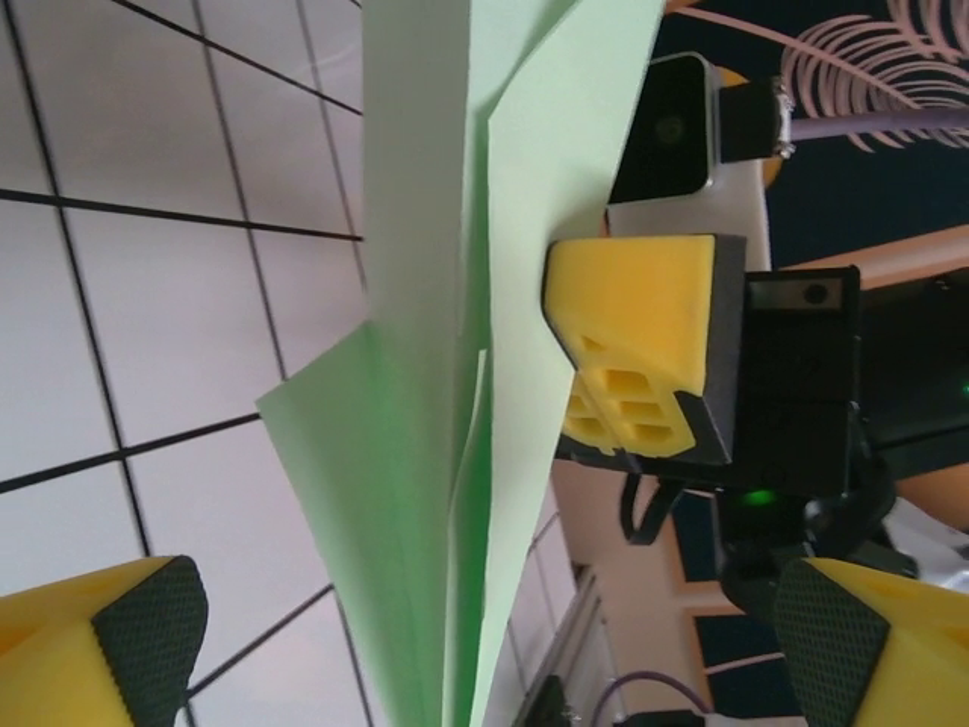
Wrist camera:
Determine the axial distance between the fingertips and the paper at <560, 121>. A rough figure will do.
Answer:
Roughly 2 in ahead of the tips.
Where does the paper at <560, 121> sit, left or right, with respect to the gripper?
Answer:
Hmm, right.
